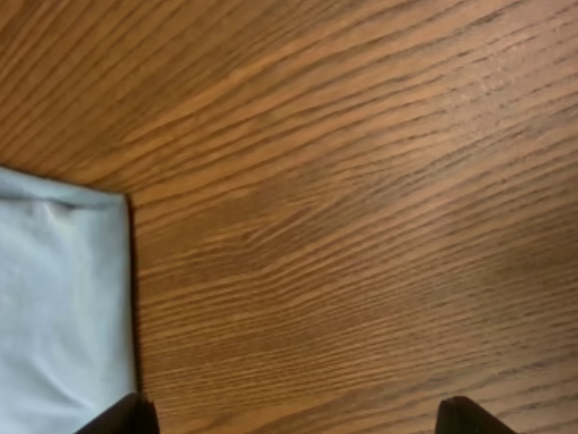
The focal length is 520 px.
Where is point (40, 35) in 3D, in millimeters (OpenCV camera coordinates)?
(-143, -104, 299)

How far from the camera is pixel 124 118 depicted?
28.1cm

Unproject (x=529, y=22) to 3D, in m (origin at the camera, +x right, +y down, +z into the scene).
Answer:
(0.087, -0.070, 0.187)

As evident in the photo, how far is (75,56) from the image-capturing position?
290 millimetres

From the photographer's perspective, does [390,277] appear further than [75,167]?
No

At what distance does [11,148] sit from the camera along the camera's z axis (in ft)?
1.076

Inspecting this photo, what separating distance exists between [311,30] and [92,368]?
225 millimetres

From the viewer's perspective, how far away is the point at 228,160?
10.05 inches

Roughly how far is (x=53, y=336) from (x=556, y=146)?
29.0 centimetres

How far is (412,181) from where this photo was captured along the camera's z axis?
216 mm

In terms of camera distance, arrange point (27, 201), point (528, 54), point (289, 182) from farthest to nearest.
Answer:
point (27, 201) > point (289, 182) > point (528, 54)

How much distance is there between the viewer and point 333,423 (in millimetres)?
254

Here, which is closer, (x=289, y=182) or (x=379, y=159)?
(x=379, y=159)

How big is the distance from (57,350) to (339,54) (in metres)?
0.239

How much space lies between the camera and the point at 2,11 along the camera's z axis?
1.018ft

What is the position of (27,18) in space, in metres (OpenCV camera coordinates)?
(-0.151, -0.115, 0.301)

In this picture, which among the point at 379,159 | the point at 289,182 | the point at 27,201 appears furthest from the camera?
the point at 27,201

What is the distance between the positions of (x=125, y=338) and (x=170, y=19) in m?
0.177

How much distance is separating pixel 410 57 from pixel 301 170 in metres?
0.068

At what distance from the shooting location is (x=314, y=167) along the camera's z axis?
0.771 ft

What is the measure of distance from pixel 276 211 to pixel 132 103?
101 mm

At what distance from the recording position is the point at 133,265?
29.8 centimetres
